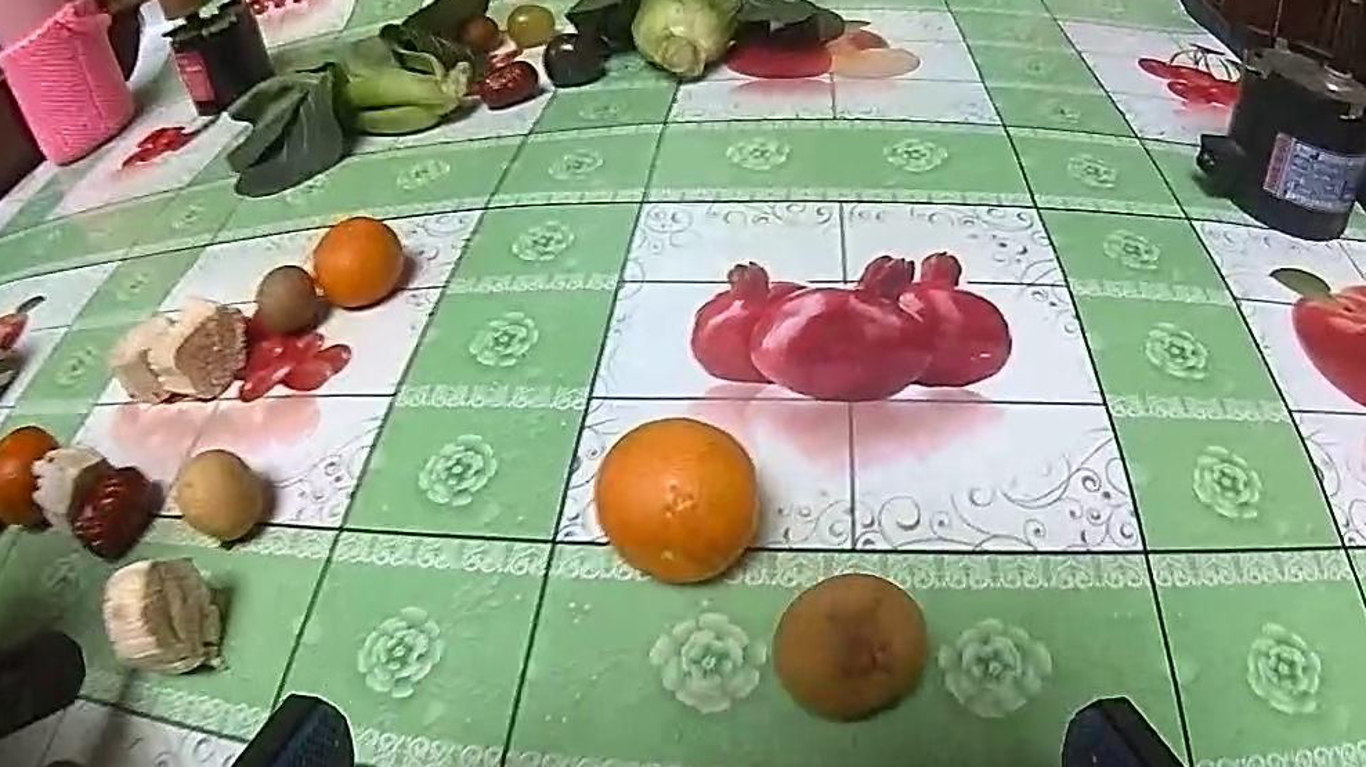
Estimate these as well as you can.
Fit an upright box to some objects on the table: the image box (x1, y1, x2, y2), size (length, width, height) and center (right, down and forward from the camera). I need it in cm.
1. brown kiwi fruit: [771, 574, 928, 721], [2.8, 2.2, 1.7], [3.1, 5.1, 15.1] cm
2. orange fruit: [595, 417, 759, 583], [3.1, 2.4, 2.9], [0.0, 2.7, 17.3] cm

